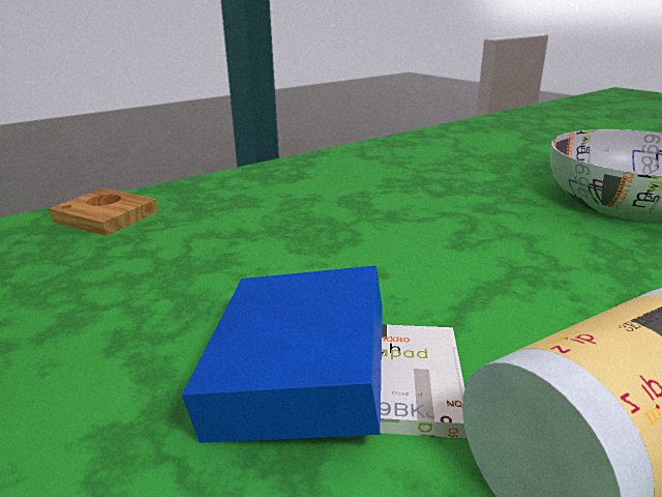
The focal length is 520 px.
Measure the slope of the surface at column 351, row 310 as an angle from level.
9 deg
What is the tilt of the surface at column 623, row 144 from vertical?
11 deg
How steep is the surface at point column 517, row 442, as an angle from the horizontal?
90 deg
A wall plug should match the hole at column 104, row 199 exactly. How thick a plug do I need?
3 centimetres
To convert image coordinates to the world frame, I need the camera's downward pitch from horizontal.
26 deg
